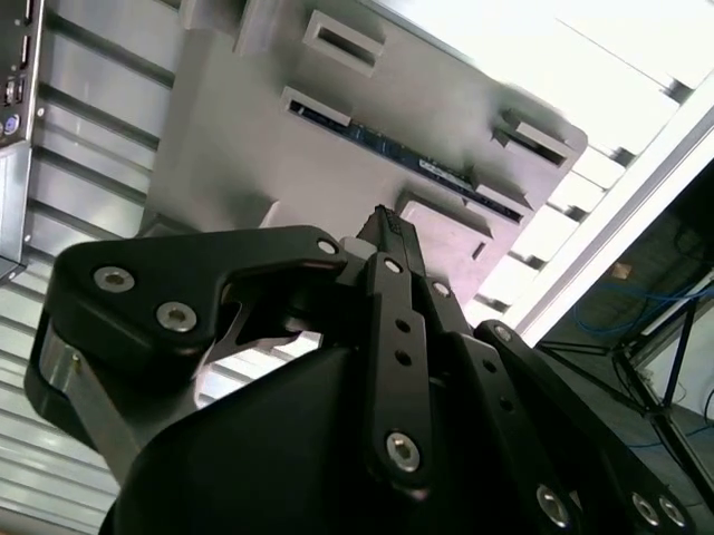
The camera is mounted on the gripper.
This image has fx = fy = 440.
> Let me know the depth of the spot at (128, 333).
Approximately 7.0 centimeters.
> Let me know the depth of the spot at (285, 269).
Approximately 10.4 centimeters.
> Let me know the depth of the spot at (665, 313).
Approximately 101.2 centimeters.
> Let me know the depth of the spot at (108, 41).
Approximately 23.5 centimeters.
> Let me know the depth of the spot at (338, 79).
Approximately 23.0 centimeters.
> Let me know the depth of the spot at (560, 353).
Approximately 124.8 centimeters.
